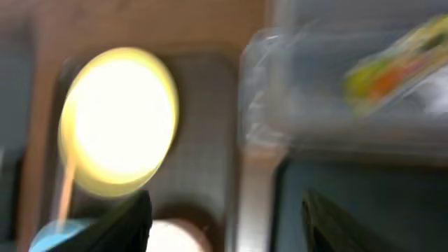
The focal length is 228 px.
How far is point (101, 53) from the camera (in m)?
0.347
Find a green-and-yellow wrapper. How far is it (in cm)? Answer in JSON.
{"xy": [395, 66], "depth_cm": 22.7}
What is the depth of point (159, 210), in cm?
29.9
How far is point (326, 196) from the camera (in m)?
0.248
